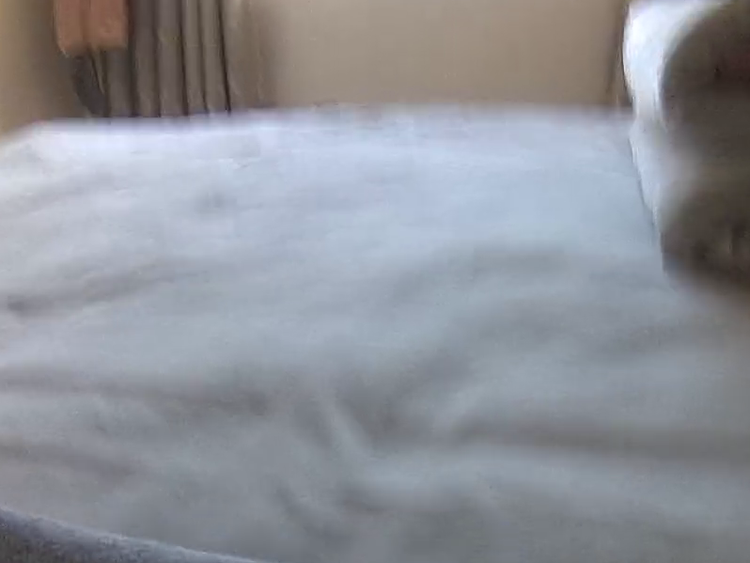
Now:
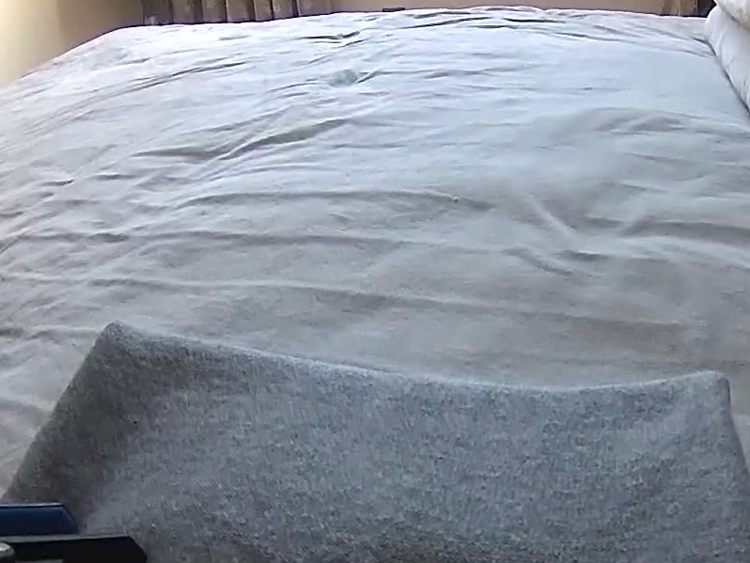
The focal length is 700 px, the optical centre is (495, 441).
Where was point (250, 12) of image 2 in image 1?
[184, 109]
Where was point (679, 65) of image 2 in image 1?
[586, 184]
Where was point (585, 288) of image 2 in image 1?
[355, 553]
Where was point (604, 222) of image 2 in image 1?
[417, 431]
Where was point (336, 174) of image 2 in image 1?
[136, 350]
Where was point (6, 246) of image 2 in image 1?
out of view
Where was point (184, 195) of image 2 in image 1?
out of view
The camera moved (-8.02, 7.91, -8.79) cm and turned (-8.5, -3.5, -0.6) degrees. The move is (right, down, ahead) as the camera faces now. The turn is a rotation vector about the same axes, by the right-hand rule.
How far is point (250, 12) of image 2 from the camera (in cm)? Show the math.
Same point in image 1: (184, 109)
Lens distortion: too large to triangulate
Depth by eye ≈ 208.1 cm
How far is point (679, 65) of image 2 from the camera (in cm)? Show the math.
Same point in image 1: (586, 184)
Lens distortion: too large to triangulate
Depth by eye ≈ 79.3 cm
